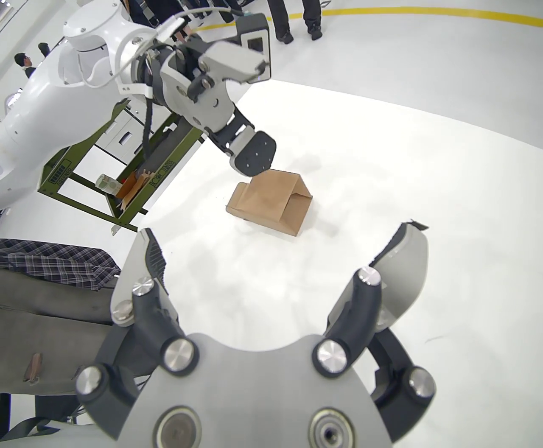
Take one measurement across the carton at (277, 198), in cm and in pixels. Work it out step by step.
Physical size ~ 13.7 cm
Opposite edges: (237, 185), (308, 209)
Size in the image = sqrt((308 - 237)**2 + (209 - 185)**2) = 75 px
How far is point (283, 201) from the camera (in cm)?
30.1
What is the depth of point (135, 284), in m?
0.079
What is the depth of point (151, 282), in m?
0.079
